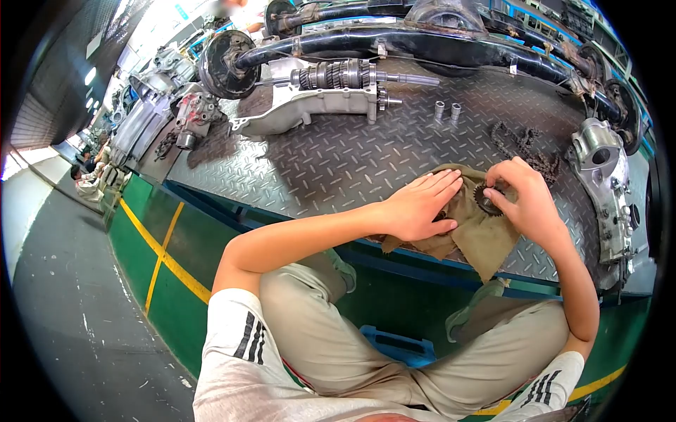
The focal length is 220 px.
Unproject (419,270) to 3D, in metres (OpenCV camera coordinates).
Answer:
(0.308, 0.224, 0.720)

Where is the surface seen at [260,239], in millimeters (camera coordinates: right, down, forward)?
(-114, 46, 319)

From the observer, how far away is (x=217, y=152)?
0.576 meters

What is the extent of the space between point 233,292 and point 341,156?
0.330 meters

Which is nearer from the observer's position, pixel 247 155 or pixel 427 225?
pixel 427 225

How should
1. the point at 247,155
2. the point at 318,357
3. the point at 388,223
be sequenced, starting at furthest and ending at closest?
1. the point at 247,155
2. the point at 318,357
3. the point at 388,223

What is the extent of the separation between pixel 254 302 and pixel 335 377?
254 millimetres

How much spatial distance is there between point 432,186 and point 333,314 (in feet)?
0.982

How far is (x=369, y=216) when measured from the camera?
29.8 centimetres

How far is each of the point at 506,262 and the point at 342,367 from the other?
37.5cm

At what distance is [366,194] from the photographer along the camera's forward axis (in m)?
0.391

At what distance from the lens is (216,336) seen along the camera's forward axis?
227 millimetres

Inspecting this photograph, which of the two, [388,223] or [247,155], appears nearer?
[388,223]

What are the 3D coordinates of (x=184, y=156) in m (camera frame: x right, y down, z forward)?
(-0.541, -0.193, 0.632)

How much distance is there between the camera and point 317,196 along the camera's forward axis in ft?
1.369

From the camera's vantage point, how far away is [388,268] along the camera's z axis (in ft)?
2.479

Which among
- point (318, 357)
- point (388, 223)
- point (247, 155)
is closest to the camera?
point (388, 223)

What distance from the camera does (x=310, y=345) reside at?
337 mm

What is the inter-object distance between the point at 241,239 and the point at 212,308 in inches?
4.99

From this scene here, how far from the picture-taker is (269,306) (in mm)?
319

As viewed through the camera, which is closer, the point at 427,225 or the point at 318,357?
the point at 427,225

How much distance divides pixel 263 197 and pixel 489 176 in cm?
43.1

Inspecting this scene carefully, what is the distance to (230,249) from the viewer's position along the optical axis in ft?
1.105
